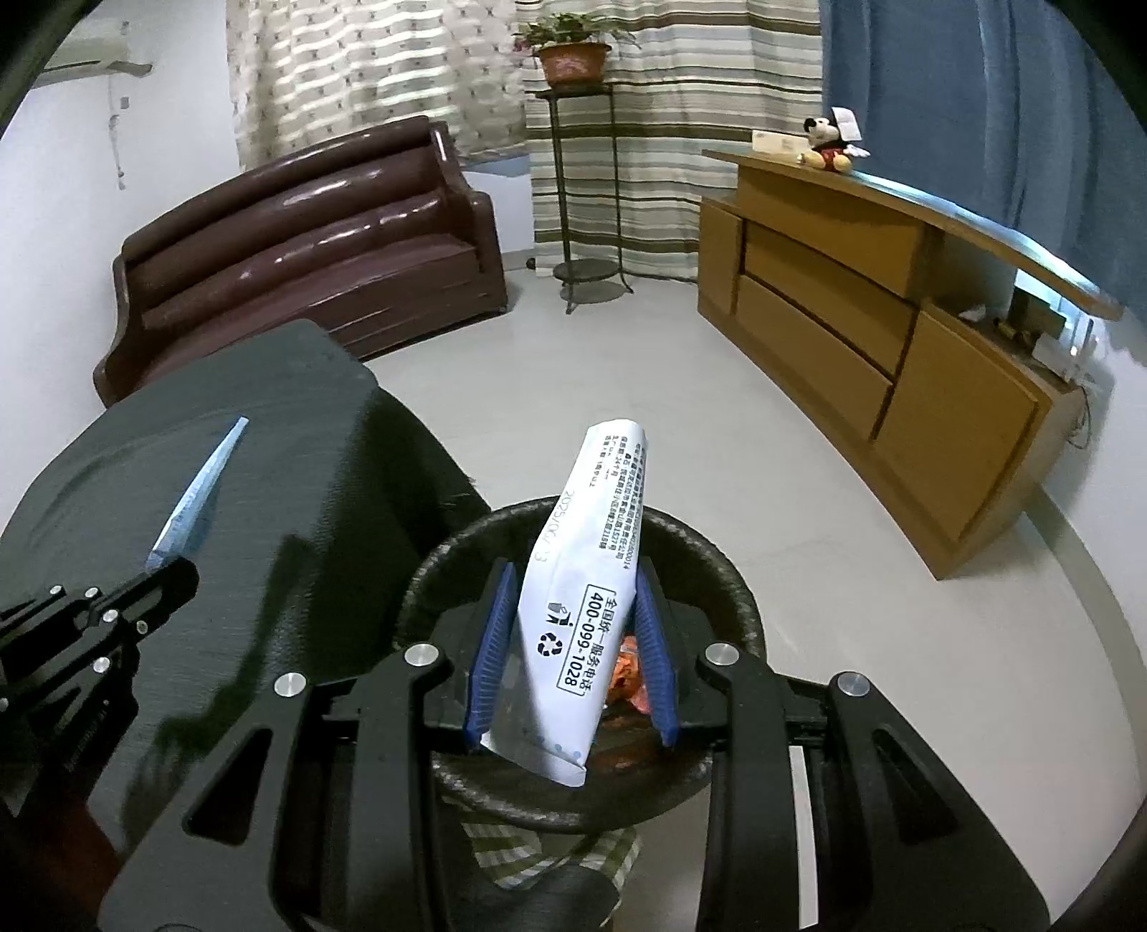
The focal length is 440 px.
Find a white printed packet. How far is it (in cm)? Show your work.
Location: (588, 567)
Endpoints: (523, 582), (628, 611)
Size in pixels = √((628 − 523)² + (611 − 582)²) = 109 px
Physical size ≈ 2.8 cm
Distance = focal length × physical size ÷ size in pixels = 440 × 2.8 ÷ 109 = 11.3 cm
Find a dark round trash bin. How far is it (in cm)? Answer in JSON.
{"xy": [459, 553], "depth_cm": 30.6}
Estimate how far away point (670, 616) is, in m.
0.09
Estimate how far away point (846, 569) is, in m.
0.76
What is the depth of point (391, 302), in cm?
150.1
